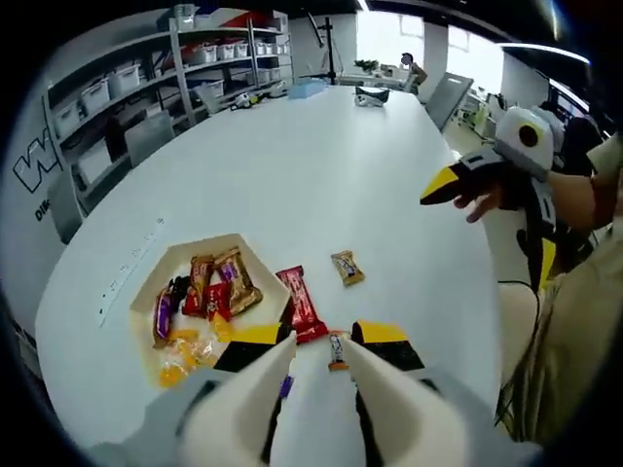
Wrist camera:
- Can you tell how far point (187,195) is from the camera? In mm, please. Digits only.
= 382
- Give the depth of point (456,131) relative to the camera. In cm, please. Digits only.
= 273
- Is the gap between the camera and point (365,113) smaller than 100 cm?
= Yes
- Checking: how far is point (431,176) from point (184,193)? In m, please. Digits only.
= 0.54
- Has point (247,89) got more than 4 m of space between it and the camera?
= No
